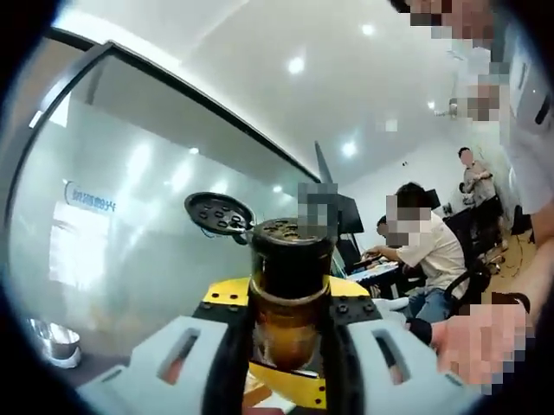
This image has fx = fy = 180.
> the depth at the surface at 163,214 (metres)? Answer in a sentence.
From the viewpoint of this photo, the surface at 163,214 is 0.66m away.
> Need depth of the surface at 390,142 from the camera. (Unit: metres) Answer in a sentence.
The picture puts the surface at 390,142 at a depth of 2.41m.
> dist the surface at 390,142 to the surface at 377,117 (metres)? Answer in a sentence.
distance from the surface at 390,142 to the surface at 377,117 is roughly 0.71m
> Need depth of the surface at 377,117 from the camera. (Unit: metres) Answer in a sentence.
The surface at 377,117 lies at roughly 1.92m from the camera.
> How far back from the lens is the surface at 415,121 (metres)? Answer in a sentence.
Along the camera's viewing axis, the surface at 415,121 is 2.01m out.
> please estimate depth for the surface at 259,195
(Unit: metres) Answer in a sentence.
The scene depth at the surface at 259,195 is 1.36m.
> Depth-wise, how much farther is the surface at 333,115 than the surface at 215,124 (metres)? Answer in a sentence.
From the camera, the surface at 333,115 is more distant than the surface at 215,124 by 0.58m.
